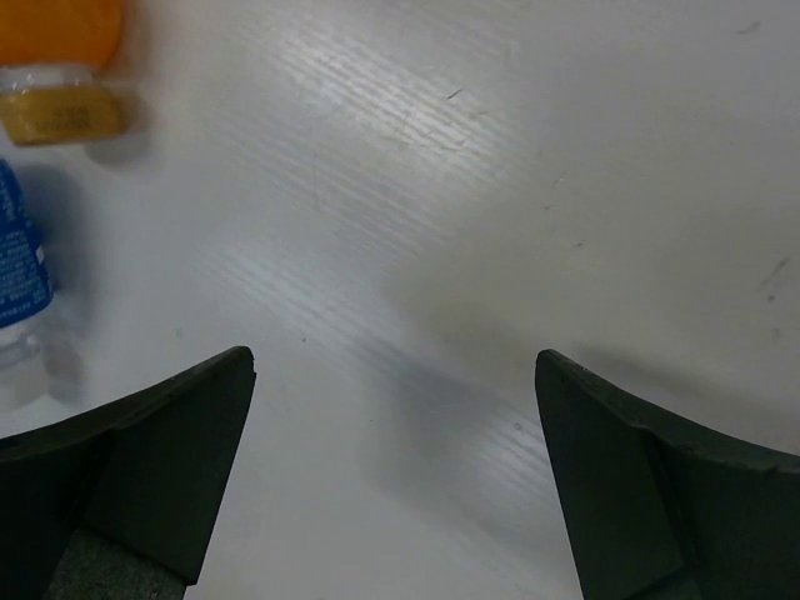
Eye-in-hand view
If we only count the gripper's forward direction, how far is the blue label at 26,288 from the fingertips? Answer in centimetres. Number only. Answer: 5.9
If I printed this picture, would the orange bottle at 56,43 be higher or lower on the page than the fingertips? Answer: higher
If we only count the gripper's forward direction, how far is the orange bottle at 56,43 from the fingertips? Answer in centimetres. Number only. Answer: 10.3
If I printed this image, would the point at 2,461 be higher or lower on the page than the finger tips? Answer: lower
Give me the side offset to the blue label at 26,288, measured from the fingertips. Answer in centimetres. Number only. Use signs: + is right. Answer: -16.5
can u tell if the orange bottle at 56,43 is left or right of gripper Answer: left
